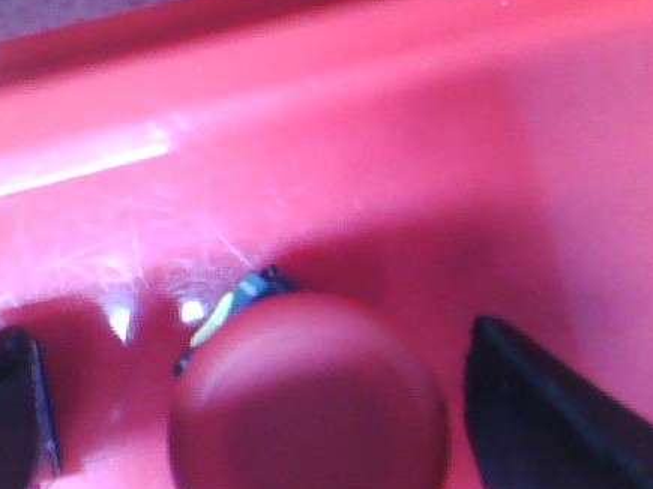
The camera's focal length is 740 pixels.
Straight-line range from the fingertips to the round red-capped push button at <309, 438>: 2cm.
